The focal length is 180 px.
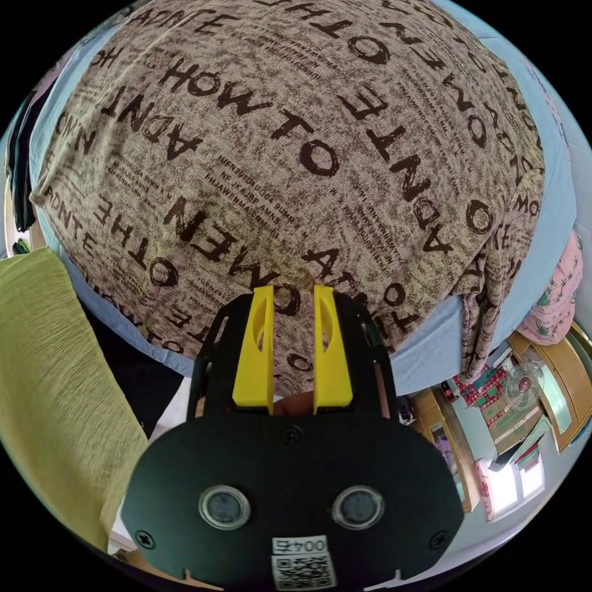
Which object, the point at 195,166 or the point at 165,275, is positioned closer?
the point at 195,166

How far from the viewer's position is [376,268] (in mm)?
169

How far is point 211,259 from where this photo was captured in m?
0.16

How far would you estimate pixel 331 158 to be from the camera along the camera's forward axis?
0.383 feet

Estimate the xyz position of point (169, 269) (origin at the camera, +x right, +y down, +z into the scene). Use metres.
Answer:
(-0.131, -0.027, 0.162)

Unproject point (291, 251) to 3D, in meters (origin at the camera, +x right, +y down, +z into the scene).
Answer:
(-0.004, -0.039, 0.158)

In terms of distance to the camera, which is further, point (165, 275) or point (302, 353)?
point (302, 353)

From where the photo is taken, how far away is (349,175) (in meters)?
0.12

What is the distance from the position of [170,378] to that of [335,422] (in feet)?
1.19

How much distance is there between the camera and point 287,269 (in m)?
0.17

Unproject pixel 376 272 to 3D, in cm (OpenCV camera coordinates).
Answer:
(8.1, -2.3, 17.1)

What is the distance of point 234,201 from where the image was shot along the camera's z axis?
133 millimetres

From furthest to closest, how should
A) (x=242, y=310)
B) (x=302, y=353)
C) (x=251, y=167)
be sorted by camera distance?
(x=302, y=353) > (x=251, y=167) > (x=242, y=310)

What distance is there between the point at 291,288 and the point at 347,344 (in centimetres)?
10.8

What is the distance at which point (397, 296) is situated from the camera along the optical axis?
189 mm

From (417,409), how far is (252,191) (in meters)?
3.43

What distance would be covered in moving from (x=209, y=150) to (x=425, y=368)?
0.46 metres

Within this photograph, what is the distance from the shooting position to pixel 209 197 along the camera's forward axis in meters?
0.13

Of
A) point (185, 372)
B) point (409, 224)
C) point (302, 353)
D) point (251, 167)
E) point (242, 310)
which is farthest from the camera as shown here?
point (185, 372)

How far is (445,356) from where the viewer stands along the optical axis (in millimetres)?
280

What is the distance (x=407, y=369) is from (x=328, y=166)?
0.34 m

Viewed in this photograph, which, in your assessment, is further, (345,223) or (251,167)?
(345,223)

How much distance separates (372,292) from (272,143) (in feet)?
0.55
